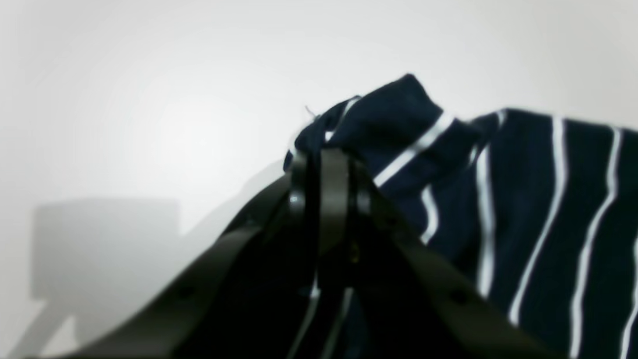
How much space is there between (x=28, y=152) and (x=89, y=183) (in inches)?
0.93

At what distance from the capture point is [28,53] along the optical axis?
12.3 centimetres

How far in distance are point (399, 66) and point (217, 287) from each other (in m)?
0.130

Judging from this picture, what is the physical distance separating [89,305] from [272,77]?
4.47 inches

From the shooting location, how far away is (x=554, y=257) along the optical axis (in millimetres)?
158

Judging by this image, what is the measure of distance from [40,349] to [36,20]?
12.3 centimetres

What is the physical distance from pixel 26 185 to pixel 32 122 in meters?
0.024

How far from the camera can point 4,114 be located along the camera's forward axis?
119 mm

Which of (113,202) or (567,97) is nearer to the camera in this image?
(113,202)

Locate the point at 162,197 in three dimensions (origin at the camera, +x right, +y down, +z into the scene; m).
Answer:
(-0.061, 0.007, 0.126)

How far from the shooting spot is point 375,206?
3.72 inches

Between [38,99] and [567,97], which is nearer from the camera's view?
[38,99]

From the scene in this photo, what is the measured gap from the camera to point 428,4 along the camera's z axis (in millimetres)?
159

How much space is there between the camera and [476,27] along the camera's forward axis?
163 millimetres

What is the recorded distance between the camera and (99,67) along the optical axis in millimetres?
127

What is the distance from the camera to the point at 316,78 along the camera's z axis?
14.4cm

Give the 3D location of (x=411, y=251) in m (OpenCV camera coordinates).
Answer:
(0.023, 0.018, 0.076)

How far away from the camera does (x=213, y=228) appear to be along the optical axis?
12.8cm

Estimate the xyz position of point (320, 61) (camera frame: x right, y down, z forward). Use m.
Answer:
(0.001, -0.053, 0.145)

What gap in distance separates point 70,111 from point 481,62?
18.5cm
